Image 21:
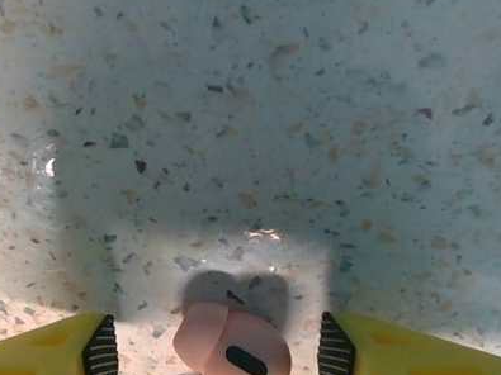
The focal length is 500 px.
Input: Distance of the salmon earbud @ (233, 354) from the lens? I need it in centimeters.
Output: Approximately 8.8 centimetres.
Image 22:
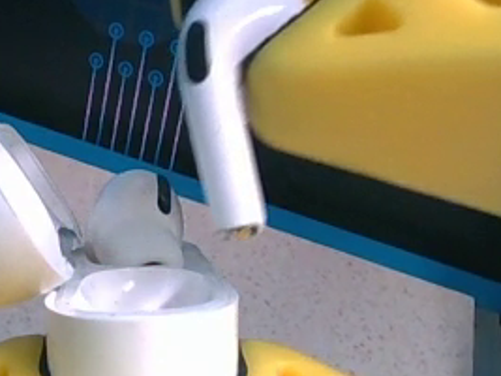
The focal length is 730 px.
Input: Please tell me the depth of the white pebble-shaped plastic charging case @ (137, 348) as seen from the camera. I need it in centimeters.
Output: It's 7.0 centimetres away.
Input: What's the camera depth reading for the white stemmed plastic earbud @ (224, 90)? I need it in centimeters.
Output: Depth: 8.0 centimetres.
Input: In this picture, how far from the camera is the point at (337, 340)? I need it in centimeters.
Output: It's about 57.3 centimetres away.
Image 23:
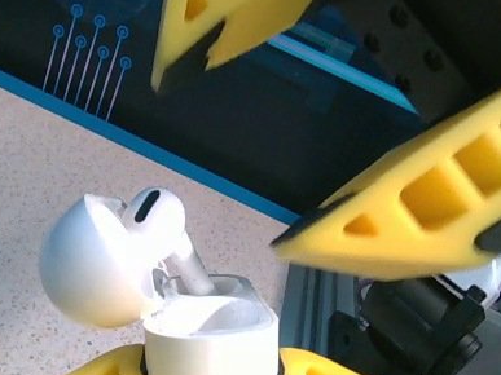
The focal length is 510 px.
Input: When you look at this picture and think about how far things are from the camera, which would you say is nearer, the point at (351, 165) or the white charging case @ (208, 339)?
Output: the white charging case @ (208, 339)
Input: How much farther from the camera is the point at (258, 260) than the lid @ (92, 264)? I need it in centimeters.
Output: 52.7 centimetres more distance.
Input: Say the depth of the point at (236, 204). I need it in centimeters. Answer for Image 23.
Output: 68.6 centimetres.
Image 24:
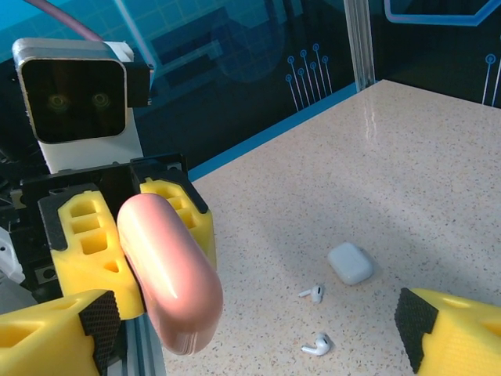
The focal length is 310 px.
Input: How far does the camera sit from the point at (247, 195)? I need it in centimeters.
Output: Depth: 61.5 centimetres.
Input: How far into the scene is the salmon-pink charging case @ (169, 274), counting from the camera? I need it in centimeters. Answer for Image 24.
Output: About 9.7 centimetres from the camera.
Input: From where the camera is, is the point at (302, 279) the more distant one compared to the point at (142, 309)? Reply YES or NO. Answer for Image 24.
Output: YES.
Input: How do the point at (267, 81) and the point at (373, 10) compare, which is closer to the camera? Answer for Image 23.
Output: Closer: the point at (373, 10)
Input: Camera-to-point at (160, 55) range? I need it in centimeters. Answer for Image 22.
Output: About 76.5 centimetres.
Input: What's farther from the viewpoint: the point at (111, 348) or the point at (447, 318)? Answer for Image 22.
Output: The point at (447, 318) sits farther back.
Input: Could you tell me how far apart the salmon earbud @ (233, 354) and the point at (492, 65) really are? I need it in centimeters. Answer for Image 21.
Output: About 6.3 centimetres.
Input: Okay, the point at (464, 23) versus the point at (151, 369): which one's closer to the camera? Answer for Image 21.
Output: The point at (464, 23) is the nearer one.
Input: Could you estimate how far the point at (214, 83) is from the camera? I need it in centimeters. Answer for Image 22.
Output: Roughly 8.0 centimetres.
